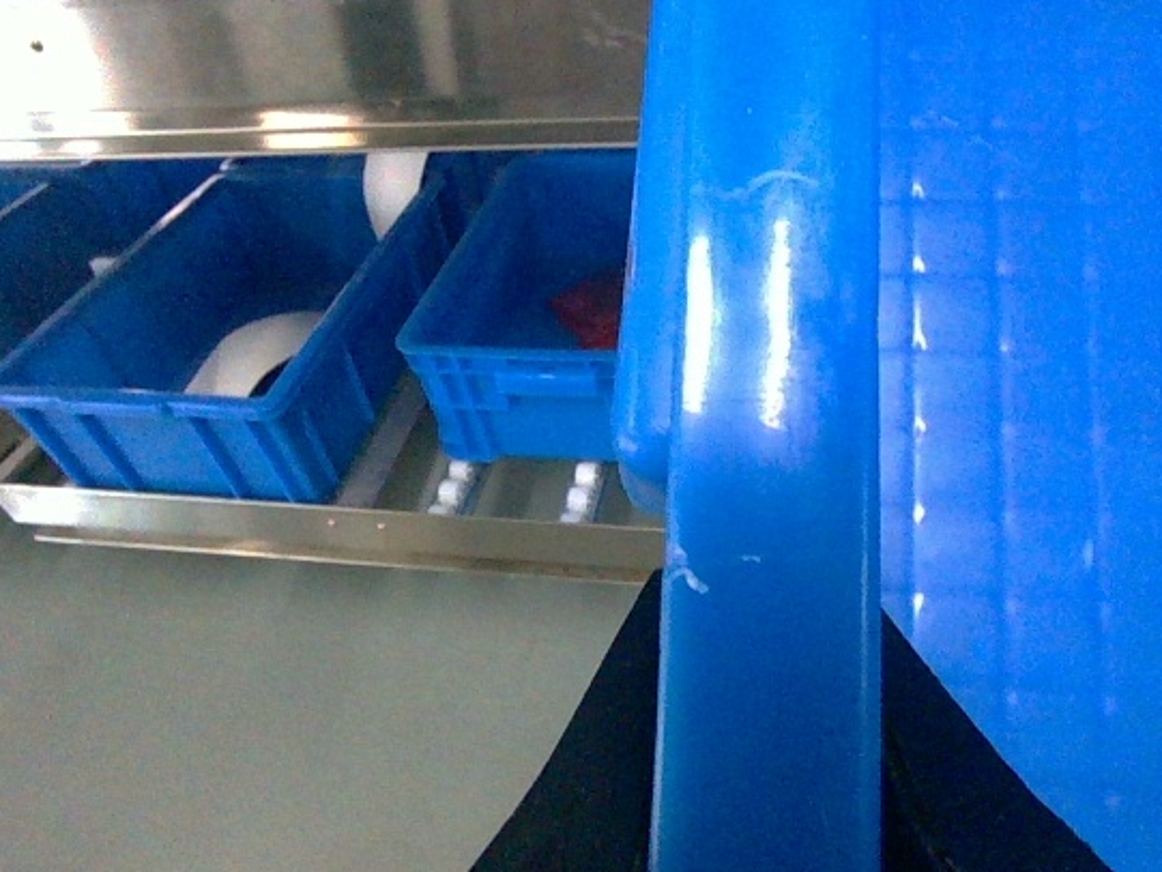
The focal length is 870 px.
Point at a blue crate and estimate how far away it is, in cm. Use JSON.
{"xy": [250, 222], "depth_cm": 114.5}
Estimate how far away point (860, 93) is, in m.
0.074
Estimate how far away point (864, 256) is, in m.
0.072
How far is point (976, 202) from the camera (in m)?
0.229
